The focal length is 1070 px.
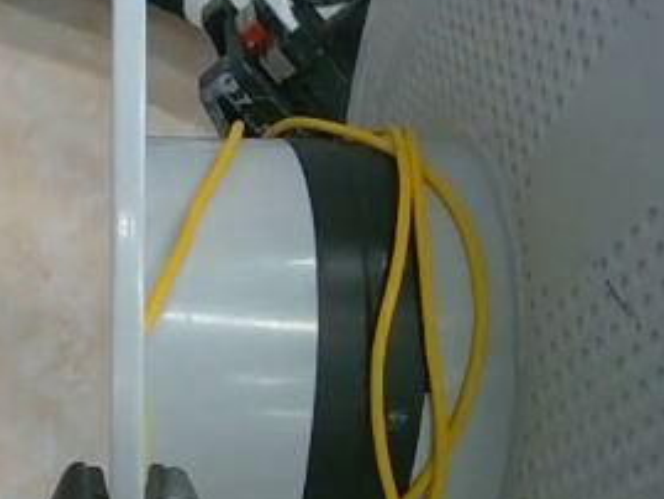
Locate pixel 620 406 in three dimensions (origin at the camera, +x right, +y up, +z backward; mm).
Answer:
(35, -20, -140)

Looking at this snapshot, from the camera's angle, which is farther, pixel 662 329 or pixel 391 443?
pixel 391 443

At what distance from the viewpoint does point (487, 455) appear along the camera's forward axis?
171 mm

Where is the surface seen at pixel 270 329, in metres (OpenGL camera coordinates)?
(-0.010, -0.013, -0.166)

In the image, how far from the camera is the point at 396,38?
0.215 meters

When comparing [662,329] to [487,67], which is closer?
[662,329]

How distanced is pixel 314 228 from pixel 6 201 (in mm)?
419

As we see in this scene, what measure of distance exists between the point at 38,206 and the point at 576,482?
17.82 inches

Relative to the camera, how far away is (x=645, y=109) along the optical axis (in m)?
0.137

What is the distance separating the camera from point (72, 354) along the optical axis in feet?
1.694

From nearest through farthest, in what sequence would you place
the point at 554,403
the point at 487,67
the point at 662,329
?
the point at 662,329 → the point at 554,403 → the point at 487,67

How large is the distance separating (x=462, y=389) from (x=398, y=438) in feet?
0.041

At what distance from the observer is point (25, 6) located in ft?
2.067

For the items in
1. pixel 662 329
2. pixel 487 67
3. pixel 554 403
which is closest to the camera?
pixel 662 329

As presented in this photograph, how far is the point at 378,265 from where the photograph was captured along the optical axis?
0.174 m

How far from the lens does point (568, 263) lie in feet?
0.509

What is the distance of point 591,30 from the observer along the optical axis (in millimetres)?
150

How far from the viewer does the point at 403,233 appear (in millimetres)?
173

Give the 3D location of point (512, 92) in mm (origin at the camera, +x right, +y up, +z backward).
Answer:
(26, 23, -171)

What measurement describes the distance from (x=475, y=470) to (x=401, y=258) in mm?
35

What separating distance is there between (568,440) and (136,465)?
67 mm
